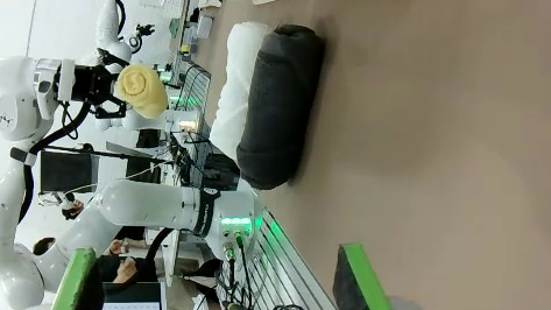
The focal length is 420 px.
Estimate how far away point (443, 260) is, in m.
0.272
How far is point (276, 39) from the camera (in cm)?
49.5
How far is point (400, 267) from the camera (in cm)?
31.9
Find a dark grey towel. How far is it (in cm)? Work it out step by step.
Position in the image: (290, 56)
Endpoints: (262, 189), (297, 26)
Apparent span = √((297 − 262)² + (189 − 26)²) = 167 px
Actual span ≈ 21.2 cm
Distance from the camera = focal length × actual span ÷ apparent span = 420 × 21.2 ÷ 167 = 53.3 cm
